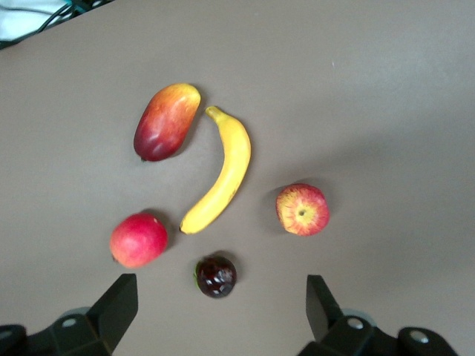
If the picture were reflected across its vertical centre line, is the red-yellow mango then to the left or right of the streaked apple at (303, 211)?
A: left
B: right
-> B
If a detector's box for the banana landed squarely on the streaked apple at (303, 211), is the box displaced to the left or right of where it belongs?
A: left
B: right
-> B
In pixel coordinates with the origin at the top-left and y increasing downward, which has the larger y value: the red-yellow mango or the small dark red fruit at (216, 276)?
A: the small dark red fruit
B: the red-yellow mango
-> A
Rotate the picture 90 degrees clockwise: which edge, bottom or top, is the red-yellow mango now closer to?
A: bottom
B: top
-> B
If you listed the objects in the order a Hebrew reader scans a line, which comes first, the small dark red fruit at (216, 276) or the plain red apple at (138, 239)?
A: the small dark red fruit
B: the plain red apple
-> A
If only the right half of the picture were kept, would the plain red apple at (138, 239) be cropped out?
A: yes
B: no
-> A
